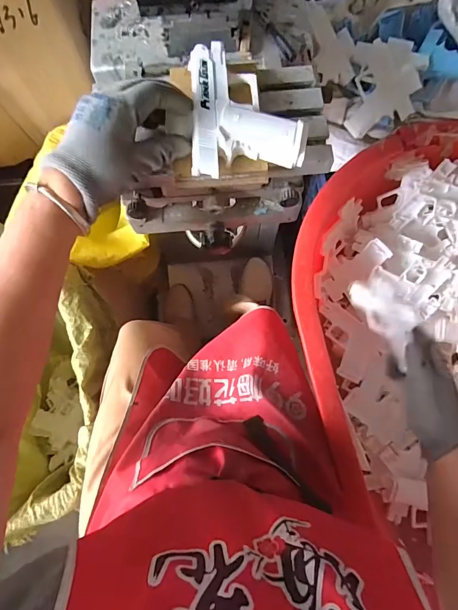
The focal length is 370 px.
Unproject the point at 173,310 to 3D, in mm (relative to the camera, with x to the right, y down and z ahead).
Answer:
(-162, 15, 1065)

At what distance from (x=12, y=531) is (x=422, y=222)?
35.42 inches

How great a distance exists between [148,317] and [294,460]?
706mm

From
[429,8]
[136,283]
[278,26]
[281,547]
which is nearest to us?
[281,547]

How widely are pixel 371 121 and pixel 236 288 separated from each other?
583 millimetres

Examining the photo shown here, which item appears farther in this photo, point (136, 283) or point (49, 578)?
point (136, 283)

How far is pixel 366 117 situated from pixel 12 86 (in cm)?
63.7

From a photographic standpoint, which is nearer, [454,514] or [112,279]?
[454,514]

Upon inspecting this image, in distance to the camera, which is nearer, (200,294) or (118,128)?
(118,128)

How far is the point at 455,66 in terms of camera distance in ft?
2.128

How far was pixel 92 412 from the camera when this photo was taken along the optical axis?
0.633m

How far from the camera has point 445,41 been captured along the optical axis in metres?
0.657

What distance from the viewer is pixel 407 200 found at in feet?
2.315

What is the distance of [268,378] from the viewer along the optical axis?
59.0cm

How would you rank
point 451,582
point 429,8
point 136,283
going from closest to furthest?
point 451,582 → point 429,8 → point 136,283

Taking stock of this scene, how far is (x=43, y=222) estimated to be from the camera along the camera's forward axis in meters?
0.287

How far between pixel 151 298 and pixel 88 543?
0.884 metres

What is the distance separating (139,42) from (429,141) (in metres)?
0.504

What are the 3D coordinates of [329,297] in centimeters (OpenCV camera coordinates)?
(19.5, -1.4, 72.3)

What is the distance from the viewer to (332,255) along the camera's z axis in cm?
70.5

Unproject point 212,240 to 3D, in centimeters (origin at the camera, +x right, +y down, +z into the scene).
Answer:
(-1.9, -7.2, 40.9)

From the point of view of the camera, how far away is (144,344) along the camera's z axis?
0.660 meters

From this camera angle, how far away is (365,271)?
2.293 ft
